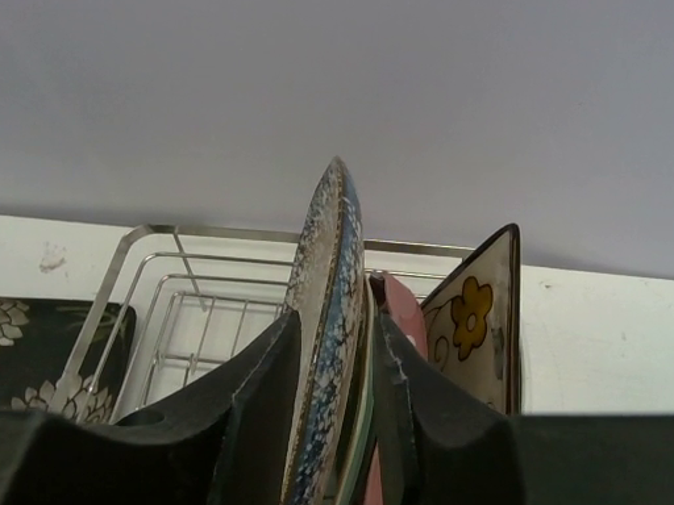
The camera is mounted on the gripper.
**Question:** Estimate the true distance between the spot at pixel 545,317 and the spot at pixel 245,303. A rough figure will do. Write numbers in words.
**Answer:** Twenty-nine centimetres.

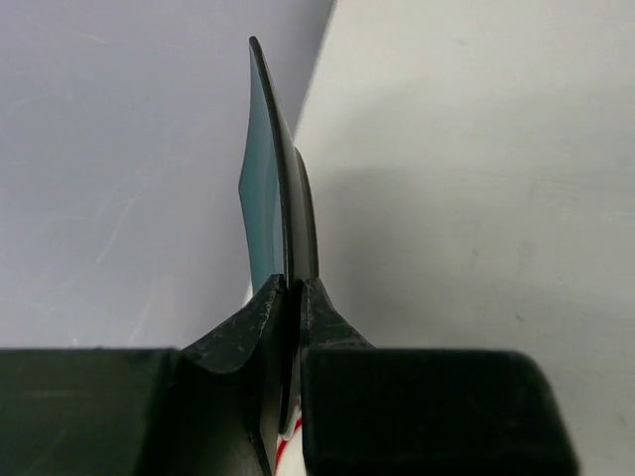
**Question:** Estimate the true distance between the spot at pixel 581,373 and the spot at pixel 524,28. A rough figure will do. Write numbers in words.
**Answer:** Twenty-two centimetres.

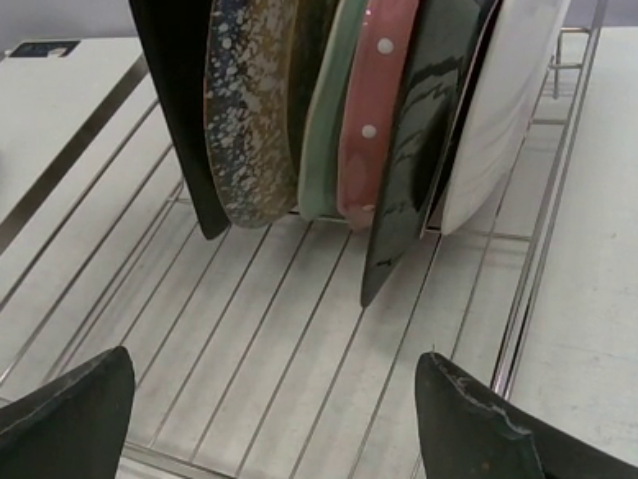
**Question:** Estimate the true distance between the spot at pixel 335,469 and the spot at pixel 122,20. A rough figure will do. Write numbers in words.
**Answer:** Sixty-three centimetres.

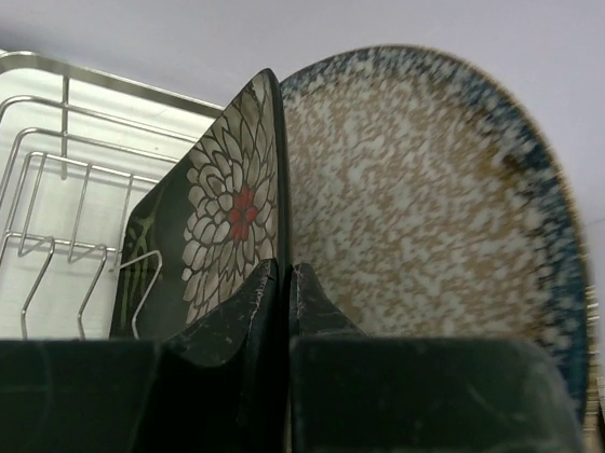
**Question:** Estimate the true distance between the spot at pixel 27,265 and the spot at pixel 390,299. A rough figure will do. Write numbers in words.
**Answer:** Twenty-six centimetres.

